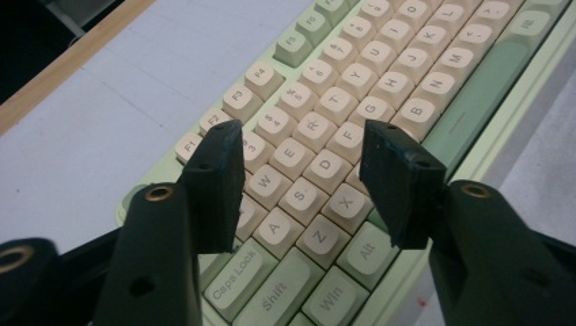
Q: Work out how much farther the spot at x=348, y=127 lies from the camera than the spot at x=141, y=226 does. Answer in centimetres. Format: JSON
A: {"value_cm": 8.2}
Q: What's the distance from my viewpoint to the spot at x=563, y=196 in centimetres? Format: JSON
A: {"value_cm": 13.4}
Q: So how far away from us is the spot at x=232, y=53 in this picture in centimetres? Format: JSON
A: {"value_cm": 24.4}
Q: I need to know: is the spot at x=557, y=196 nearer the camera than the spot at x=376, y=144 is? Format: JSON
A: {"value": false}
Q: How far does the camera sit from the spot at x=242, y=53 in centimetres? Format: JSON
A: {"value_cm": 24.1}
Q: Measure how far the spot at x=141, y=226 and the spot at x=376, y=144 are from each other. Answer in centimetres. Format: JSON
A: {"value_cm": 7.2}
